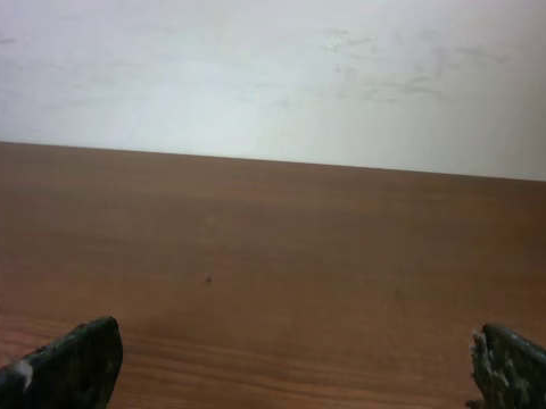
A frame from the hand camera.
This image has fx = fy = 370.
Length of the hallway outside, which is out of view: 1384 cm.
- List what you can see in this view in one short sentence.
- I can see a brown wooden surface, a scuffed white wall and two dark gripper fingertips.
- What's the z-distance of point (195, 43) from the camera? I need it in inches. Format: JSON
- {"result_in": 22.2}
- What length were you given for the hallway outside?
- 1384 cm
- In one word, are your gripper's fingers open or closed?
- Open
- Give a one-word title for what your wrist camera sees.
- Tabletop
